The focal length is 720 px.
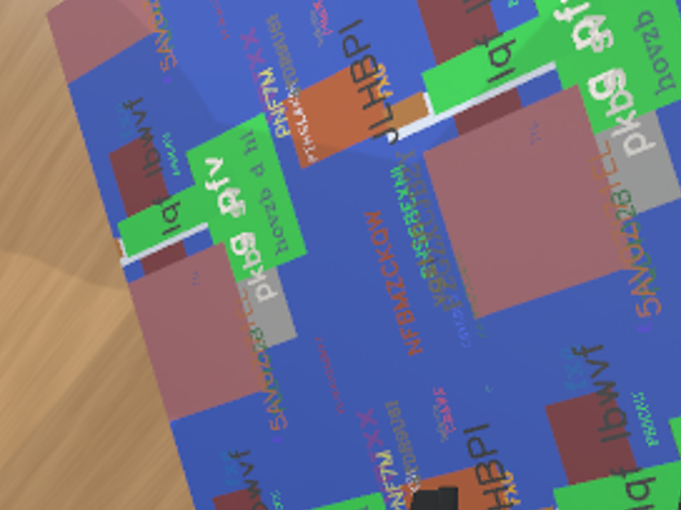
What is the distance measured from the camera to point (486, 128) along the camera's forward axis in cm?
11.0

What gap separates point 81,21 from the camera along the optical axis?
6.08 inches

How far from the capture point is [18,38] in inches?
8.07

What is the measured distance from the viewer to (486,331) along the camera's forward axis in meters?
0.109
